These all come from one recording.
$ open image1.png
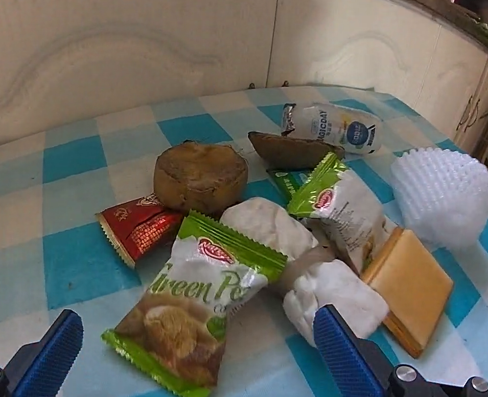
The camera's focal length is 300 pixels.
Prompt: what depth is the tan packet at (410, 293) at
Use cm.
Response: 15 cm.

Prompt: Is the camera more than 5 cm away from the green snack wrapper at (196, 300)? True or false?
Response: True.

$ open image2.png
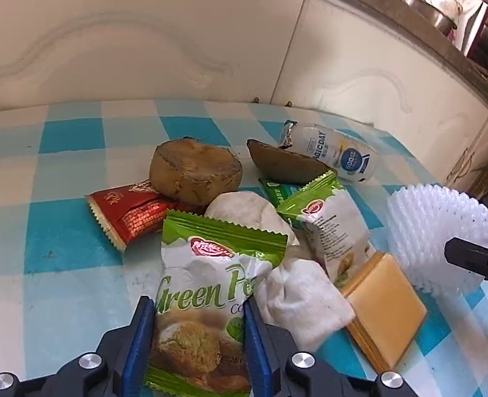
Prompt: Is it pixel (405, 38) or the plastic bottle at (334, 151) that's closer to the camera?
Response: The plastic bottle at (334, 151).

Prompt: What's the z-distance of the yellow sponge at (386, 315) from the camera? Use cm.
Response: 15 cm.

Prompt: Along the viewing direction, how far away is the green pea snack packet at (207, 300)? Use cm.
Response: 11 cm.

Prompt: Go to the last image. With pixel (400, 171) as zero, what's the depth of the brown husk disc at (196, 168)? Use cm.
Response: -20 cm.

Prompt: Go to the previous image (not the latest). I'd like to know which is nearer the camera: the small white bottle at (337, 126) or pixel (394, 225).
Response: Pixel (394, 225).

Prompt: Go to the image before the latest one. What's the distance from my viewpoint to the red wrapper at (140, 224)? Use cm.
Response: 16 cm.

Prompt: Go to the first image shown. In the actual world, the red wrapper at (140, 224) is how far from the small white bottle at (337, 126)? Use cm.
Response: 18 cm.

